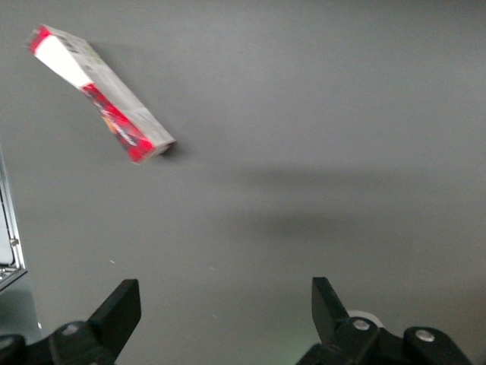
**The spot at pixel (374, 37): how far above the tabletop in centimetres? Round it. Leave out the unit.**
0

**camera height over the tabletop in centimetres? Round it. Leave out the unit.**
50

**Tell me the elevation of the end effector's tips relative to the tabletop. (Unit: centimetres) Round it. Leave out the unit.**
36

